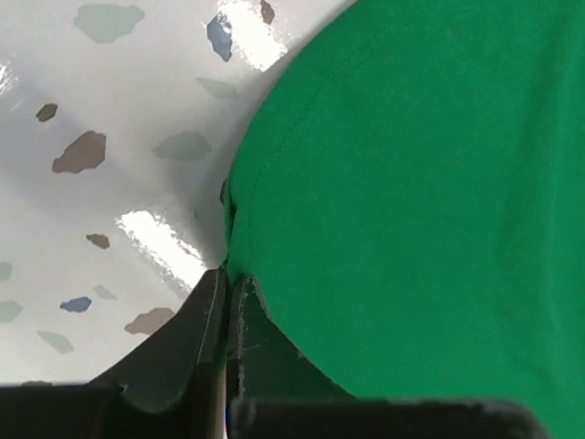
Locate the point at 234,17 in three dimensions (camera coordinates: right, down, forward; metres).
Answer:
(-0.020, -0.068, 0.172)

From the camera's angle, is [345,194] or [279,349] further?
[345,194]

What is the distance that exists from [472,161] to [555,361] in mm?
127

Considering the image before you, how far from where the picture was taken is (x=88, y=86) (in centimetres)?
16.5

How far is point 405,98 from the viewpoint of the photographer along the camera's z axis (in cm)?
20.2

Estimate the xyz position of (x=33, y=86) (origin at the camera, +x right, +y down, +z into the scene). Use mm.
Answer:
(-84, -43, 160)

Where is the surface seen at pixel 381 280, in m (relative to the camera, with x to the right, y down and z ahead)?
(0.038, 0.026, 0.230)

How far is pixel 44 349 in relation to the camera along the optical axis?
0.195 metres

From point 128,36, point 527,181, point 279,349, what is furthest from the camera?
point 527,181

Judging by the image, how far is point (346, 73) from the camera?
19.1 cm

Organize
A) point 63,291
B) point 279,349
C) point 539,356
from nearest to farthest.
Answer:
point 279,349
point 63,291
point 539,356

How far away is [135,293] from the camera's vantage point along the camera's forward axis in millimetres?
199

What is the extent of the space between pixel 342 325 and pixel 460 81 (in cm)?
11.4

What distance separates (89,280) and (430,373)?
0.167 metres

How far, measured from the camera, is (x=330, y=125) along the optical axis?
0.645 ft

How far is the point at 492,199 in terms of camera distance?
0.232m

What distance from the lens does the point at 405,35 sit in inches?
7.57

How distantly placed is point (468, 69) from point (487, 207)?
63mm

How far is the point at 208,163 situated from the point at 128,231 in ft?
0.128

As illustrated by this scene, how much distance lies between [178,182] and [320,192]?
0.056m

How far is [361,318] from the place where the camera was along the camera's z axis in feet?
0.769

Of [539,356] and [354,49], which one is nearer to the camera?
[354,49]

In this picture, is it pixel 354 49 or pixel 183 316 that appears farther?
pixel 354 49
